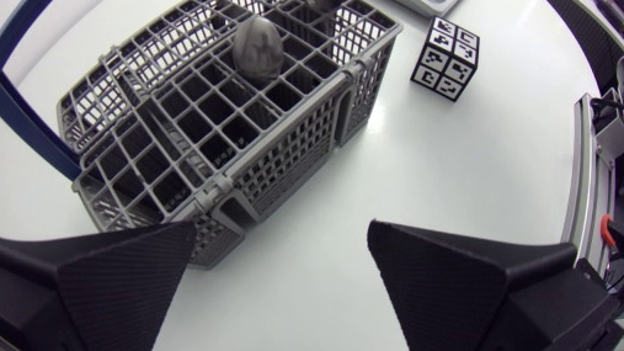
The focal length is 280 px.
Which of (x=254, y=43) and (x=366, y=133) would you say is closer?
(x=254, y=43)

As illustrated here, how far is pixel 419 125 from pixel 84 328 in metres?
0.294

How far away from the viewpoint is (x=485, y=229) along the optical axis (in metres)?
0.232

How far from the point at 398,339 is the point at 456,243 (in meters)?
0.184

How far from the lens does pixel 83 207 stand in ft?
0.756

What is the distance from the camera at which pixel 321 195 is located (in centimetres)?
24.4

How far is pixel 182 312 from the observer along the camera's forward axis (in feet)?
0.664

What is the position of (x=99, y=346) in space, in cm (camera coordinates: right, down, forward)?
(-4.5, 3.9, 3.9)

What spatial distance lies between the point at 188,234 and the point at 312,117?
96mm

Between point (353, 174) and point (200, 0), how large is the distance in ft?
0.655

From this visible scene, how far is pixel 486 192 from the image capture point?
24.6 cm

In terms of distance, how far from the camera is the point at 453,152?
261mm

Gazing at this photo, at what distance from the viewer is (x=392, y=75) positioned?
29.3 cm

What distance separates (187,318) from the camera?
7.90 inches

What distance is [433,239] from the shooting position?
7.1 centimetres

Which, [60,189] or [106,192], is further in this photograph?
[60,189]

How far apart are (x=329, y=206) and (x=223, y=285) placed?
0.113 metres

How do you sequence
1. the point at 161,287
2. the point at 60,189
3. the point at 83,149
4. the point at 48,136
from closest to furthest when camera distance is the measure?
the point at 161,287, the point at 48,136, the point at 83,149, the point at 60,189

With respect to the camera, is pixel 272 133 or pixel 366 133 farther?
pixel 366 133

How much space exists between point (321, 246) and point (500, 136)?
0.238 m

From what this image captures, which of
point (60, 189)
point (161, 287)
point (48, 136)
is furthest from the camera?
point (60, 189)

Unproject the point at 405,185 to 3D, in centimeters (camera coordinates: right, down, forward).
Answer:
(8.7, 1.0, 24.8)

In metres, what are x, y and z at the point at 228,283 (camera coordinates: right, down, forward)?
(-0.068, 0.092, 0.214)
